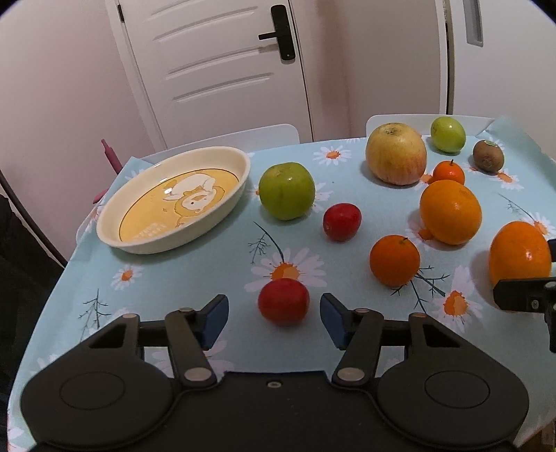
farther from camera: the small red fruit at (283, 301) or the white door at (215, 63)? white door
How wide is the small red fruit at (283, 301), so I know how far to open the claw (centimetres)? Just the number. 3.3
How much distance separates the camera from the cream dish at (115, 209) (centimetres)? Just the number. 29.9
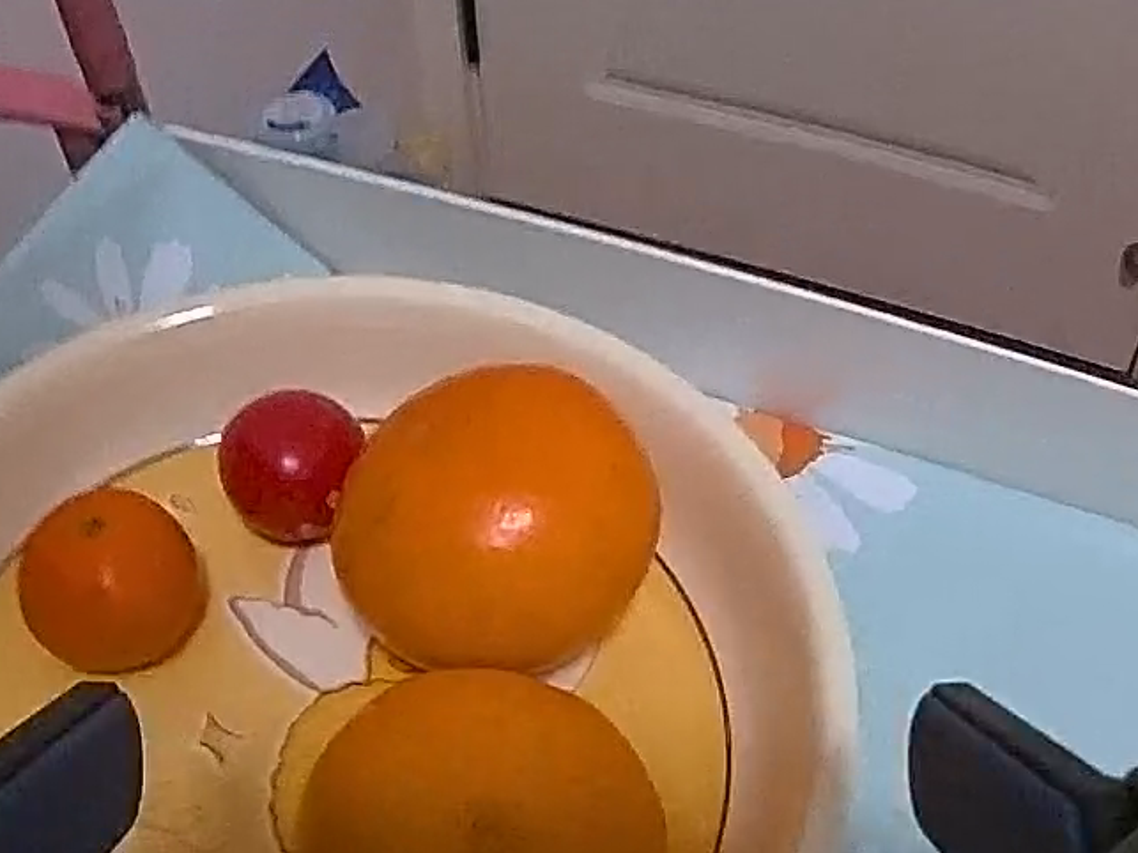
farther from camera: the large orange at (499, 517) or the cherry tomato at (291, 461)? cherry tomato
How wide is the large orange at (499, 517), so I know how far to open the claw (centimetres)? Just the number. 5.8
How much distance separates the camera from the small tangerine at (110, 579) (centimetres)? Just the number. 24.2
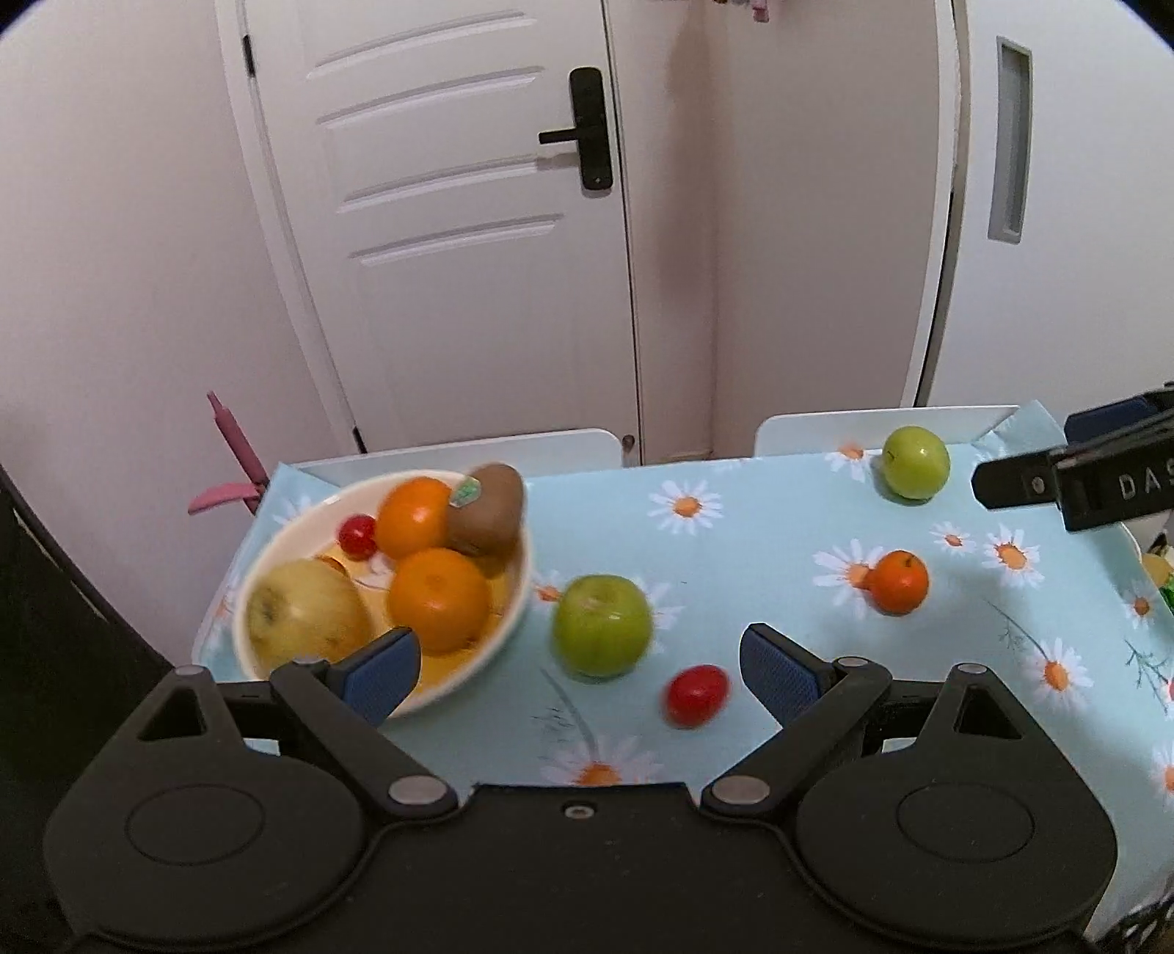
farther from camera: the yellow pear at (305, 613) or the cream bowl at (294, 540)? cream bowl
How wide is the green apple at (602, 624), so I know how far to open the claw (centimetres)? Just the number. 5.2
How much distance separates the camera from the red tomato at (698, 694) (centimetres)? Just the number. 24.9
